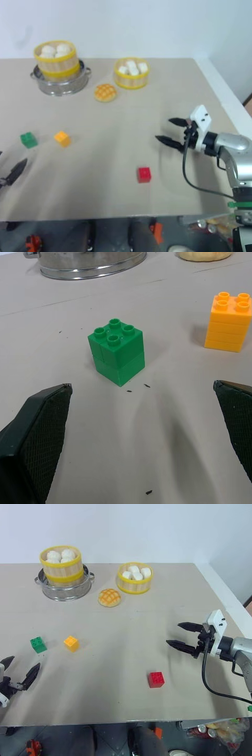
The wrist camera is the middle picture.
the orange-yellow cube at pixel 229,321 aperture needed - 1.2 inches.
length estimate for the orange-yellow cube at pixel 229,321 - 1.8 inches.
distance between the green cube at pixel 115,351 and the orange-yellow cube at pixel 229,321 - 3.7 inches.
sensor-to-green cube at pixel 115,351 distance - 5.4 inches.
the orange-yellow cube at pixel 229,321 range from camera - 6.3 inches.
